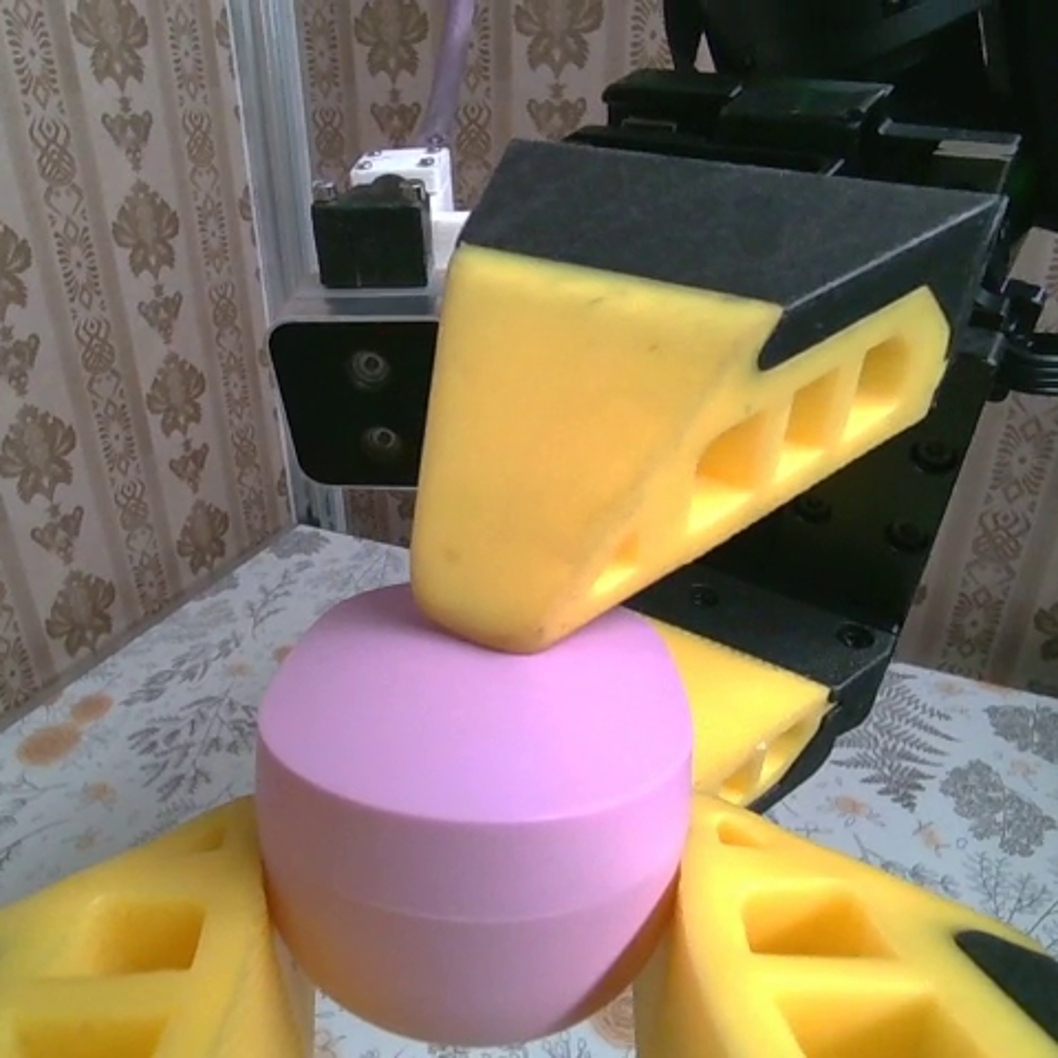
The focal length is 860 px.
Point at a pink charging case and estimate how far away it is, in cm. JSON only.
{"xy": [477, 810], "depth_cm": 6.0}
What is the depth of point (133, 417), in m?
0.69
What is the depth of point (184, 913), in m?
0.07
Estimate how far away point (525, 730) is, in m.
0.07
